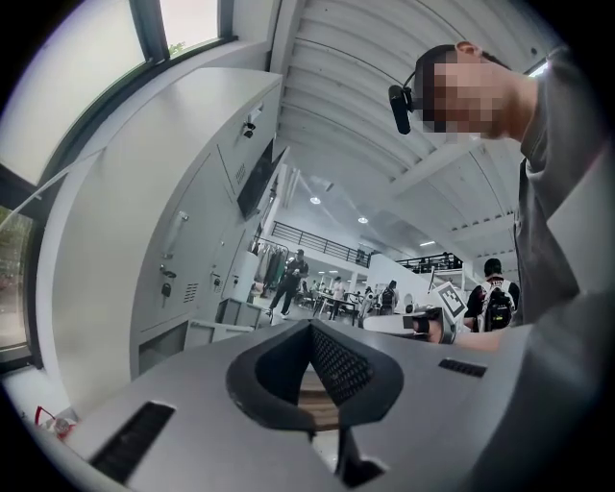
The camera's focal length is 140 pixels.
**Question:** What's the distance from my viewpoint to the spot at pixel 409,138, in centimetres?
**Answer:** 121.3cm

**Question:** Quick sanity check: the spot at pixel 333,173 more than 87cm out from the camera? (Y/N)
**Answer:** Y

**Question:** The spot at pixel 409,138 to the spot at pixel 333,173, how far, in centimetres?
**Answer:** 107.4cm

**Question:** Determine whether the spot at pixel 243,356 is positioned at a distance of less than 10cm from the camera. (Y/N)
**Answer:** Y

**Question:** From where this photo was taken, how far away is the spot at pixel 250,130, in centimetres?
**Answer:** 36.4cm

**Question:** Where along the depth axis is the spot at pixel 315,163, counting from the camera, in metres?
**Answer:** 1.863m

